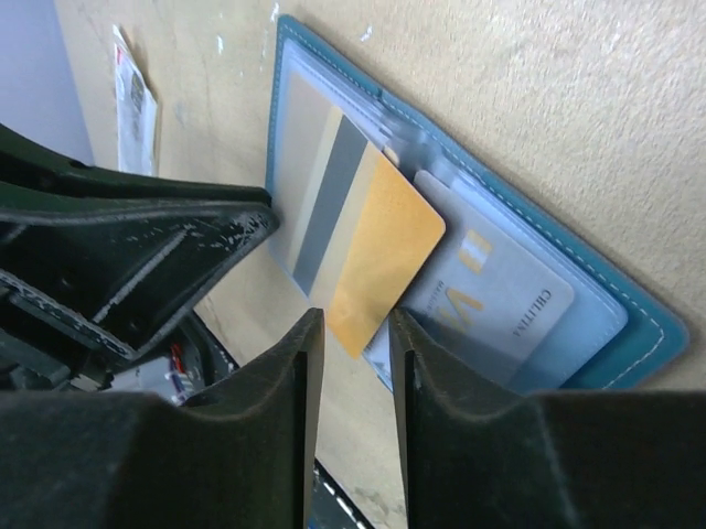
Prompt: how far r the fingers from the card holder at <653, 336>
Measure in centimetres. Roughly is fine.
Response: 9 cm

